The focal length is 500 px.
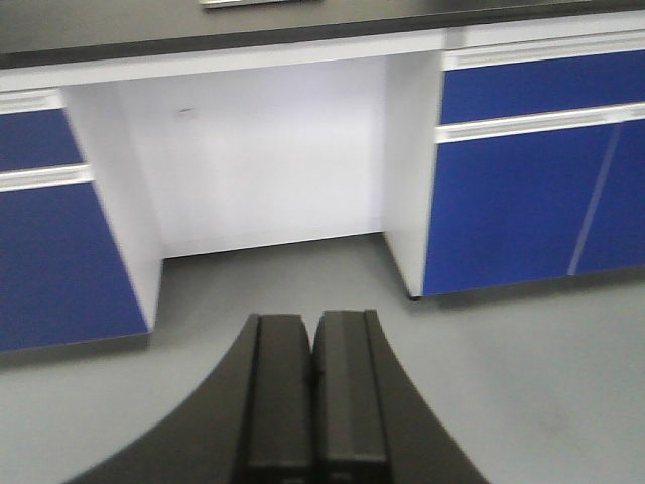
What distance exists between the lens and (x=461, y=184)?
1.042 m

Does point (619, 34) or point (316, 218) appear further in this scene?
point (316, 218)

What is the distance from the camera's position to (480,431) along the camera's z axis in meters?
1.023

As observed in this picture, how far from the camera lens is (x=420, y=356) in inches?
46.12

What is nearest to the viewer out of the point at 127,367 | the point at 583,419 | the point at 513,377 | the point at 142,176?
the point at 583,419

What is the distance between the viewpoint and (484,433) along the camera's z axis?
101.8 cm

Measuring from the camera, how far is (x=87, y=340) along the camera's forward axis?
114.0 centimetres

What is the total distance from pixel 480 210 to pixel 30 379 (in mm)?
1114

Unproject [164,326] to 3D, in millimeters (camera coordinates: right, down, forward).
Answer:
(-379, 272, 1286)

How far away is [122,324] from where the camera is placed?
113.0cm

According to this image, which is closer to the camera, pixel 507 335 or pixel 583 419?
pixel 583 419

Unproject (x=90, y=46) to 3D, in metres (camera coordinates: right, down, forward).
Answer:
(-0.341, -0.268, 0.768)

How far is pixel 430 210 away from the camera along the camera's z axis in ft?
3.529

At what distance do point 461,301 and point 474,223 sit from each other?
0.901ft

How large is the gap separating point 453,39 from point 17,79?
28.08 inches

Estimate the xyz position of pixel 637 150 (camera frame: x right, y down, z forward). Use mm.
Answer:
(695, -150, 1066)

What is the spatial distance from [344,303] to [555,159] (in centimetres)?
61.1

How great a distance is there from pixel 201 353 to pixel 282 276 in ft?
1.036

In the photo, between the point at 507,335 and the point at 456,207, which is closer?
the point at 456,207

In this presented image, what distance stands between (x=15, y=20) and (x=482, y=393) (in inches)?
46.38

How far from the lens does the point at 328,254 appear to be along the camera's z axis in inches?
57.85

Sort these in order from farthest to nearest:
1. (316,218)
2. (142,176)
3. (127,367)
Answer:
(316,218) > (142,176) > (127,367)

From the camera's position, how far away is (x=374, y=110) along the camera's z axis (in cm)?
128.4
